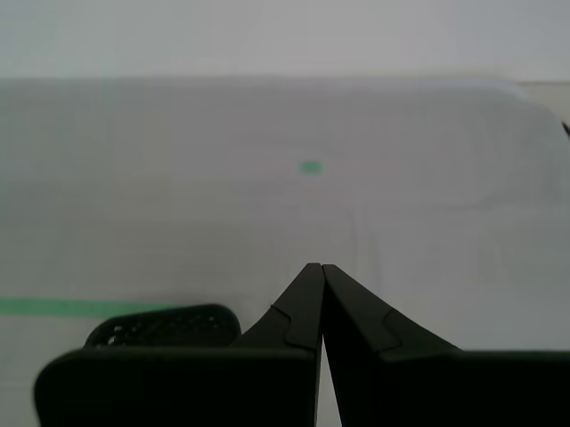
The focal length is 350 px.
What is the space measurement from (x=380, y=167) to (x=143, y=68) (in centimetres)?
37.2

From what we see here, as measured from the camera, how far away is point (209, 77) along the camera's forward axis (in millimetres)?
506

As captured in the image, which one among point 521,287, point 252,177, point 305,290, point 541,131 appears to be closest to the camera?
point 305,290

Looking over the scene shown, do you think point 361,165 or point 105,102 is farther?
point 105,102

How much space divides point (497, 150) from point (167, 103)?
0.437 metres

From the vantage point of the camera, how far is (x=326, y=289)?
0.285 ft

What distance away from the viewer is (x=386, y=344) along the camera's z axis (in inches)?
2.33

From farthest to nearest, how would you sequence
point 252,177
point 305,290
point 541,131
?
point 541,131, point 252,177, point 305,290

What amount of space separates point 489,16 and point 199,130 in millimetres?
406

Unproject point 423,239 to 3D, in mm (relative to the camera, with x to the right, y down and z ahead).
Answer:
(138, 24, 359)

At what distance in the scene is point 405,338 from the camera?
0.202ft

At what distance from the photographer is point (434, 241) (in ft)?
1.172

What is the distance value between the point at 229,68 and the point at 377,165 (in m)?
0.262

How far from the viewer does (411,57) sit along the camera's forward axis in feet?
1.604

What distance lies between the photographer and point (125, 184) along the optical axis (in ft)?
1.308

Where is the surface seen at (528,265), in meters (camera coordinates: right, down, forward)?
(0.238, 0.049, 0.341)

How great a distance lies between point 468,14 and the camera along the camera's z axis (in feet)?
1.455

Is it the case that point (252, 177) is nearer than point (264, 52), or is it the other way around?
point (252, 177)

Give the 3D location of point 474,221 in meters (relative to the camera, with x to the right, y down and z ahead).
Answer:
(0.198, 0.005, 0.371)

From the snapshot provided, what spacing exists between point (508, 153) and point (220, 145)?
35.7 centimetres

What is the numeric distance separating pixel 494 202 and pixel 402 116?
0.531 ft

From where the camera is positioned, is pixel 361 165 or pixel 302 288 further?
pixel 361 165

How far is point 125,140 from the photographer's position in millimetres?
439
